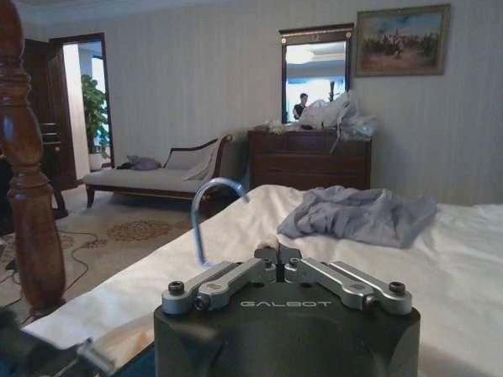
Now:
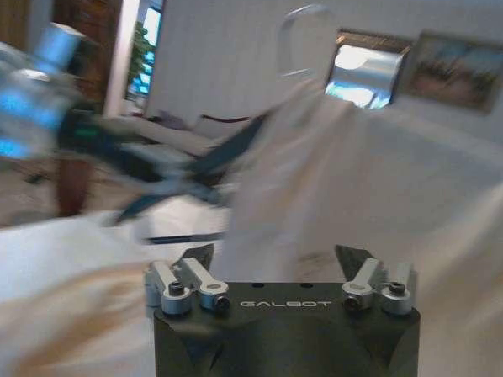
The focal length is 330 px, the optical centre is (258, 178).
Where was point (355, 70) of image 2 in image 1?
[308, 64]
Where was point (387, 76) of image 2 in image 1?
[340, 63]
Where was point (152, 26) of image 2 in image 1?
[100, 75]
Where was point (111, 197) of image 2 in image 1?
[100, 258]
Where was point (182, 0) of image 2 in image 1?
[121, 43]
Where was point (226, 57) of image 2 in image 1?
[179, 86]
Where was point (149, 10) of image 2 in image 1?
[93, 60]
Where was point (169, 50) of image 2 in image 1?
[122, 94]
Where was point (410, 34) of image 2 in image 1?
[348, 19]
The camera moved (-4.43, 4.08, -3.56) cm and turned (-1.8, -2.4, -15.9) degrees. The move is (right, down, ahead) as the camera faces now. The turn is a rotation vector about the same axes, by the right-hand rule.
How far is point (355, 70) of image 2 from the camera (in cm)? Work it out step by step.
Match in image 1: (308, 64)
Lens distortion: small
Without the rotation = (308, 64) rotated by (1.8, 2.4, 15.9) degrees = (354, 72)
Disparity in y = 72 - 70 = 2 px, too small to triangulate
Estimated depth ~ 338.0 cm
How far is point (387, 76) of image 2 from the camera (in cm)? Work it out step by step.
Match in image 1: (340, 63)
Lens distortion: small
Without the rotation = (340, 63) rotated by (1.8, 2.4, 15.9) degrees = (386, 79)
Disparity in y = 79 - 76 = 3 px, too small to triangulate
Estimated depth ~ 326.7 cm
